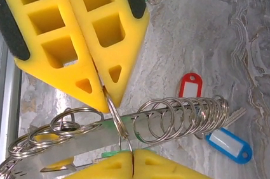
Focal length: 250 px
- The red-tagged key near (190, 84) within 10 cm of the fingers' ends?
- No.
